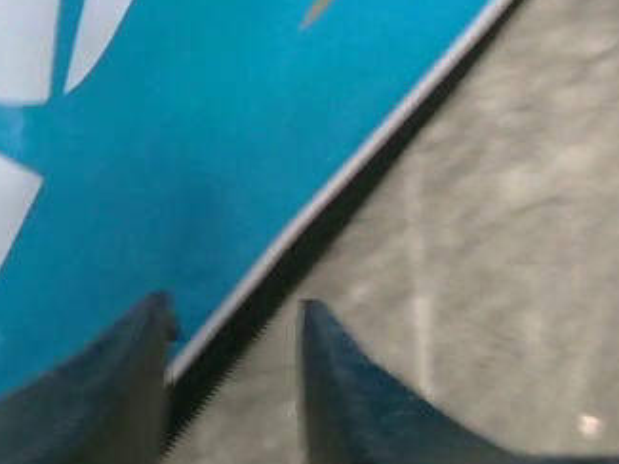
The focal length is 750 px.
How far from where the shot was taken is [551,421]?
0.950ft

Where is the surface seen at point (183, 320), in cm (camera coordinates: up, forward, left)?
(-2.4, 19.8, 3.4)

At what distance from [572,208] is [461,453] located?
235mm

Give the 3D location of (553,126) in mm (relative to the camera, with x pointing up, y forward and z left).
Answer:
(40, 290, -93)

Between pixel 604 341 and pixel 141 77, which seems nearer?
pixel 141 77

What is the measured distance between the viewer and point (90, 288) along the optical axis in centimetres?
17.9

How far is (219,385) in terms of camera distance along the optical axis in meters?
0.226

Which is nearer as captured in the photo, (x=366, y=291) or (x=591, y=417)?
(x=366, y=291)

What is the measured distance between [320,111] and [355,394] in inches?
5.24

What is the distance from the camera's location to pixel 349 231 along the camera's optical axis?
24.7cm

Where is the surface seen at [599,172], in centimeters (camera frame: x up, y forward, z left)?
(2.4, 30.1, -11.4)

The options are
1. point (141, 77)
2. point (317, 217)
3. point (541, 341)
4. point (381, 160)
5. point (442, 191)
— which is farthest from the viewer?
point (541, 341)

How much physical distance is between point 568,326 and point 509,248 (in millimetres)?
43

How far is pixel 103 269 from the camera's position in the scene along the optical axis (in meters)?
0.181

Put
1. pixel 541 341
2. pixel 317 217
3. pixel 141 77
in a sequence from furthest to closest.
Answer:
pixel 541 341 > pixel 317 217 > pixel 141 77

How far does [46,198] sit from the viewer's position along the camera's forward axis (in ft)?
0.557

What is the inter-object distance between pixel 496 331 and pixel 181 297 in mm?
131

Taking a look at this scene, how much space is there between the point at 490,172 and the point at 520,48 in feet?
0.161

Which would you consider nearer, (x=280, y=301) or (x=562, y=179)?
(x=280, y=301)

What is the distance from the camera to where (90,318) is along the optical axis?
0.180 meters

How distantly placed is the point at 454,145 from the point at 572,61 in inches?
2.67

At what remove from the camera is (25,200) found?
0.167m

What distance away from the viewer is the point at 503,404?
278 millimetres
